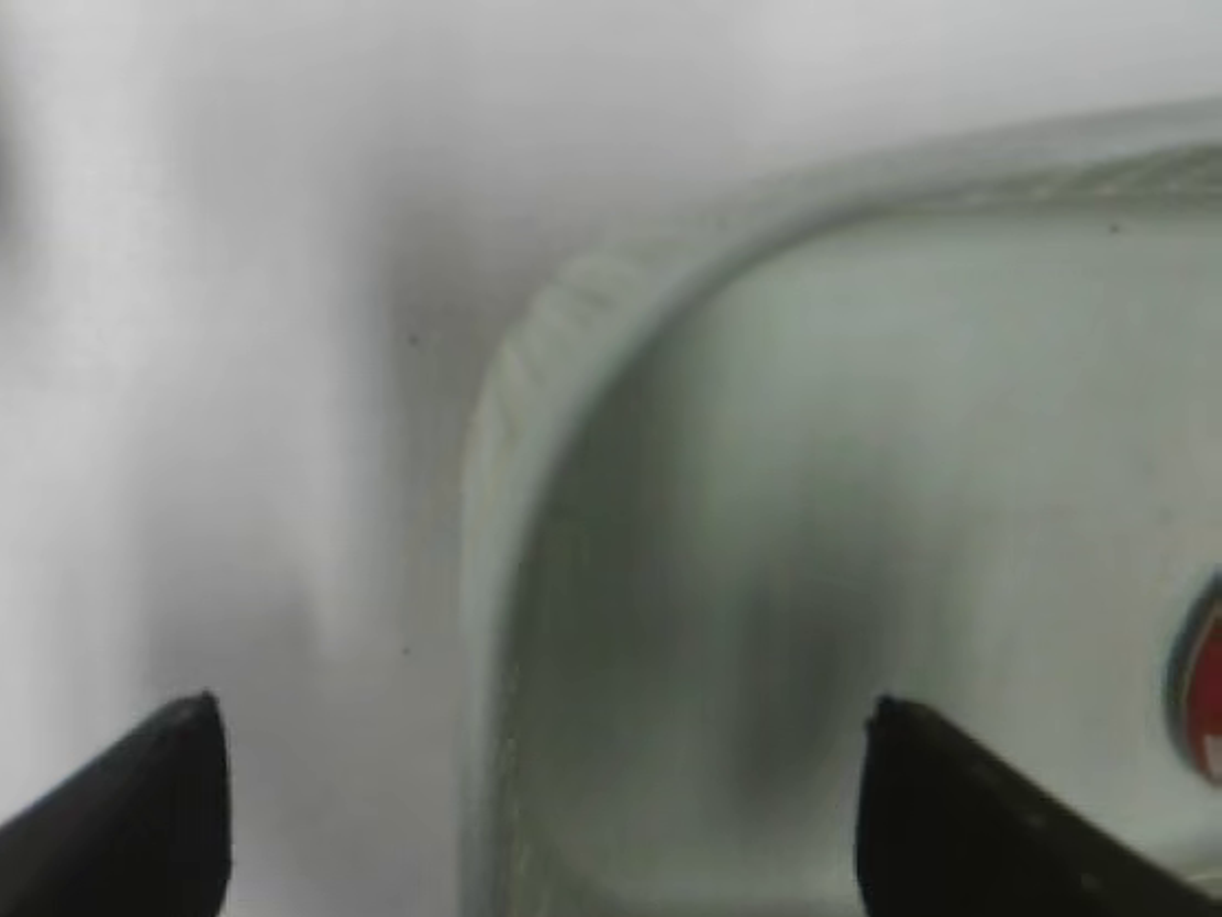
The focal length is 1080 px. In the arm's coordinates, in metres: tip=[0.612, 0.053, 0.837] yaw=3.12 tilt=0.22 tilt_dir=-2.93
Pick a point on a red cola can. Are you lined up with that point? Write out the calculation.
Red cola can: pixel (1205, 700)
Spot straight below the gripper: (462, 589)
Offset right in the picture: about 0.130 m
Offset up in the picture: about -0.025 m
Picture right, in the arm's axes = (cos(yaw), sin(yaw)) = (cos(3.12), sin(3.12)) = (-1.000, 0.022)
Picture up, in the arm's axes = (-sin(yaw), cos(yaw)) = (-0.022, -1.000)
Move = offset right * picture right + offset up * picture up = 0.130 * (-1.000, 0.022) + (-0.025) * (-0.022, -1.000) = (-0.129, 0.028) m
New position = tip + move = (0.612, 0.053) + (-0.129, 0.028) = (0.483, 0.081) m
Length of the move = sqrt((-0.129)^2 + 0.028^2) = 0.132 m
Lined up (within 0.02 m)? 0.132 >= 0.02, so no
